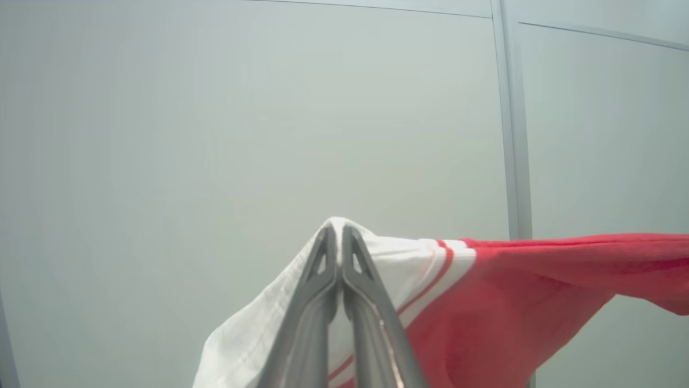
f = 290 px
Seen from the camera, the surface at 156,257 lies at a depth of 0.446 m.
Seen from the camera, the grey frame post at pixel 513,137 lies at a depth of 0.517 m.
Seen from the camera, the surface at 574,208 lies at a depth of 0.560 m.
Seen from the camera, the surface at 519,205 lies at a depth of 0.517 m.
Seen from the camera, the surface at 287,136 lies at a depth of 0.476 m.
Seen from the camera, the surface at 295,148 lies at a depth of 0.478 m.
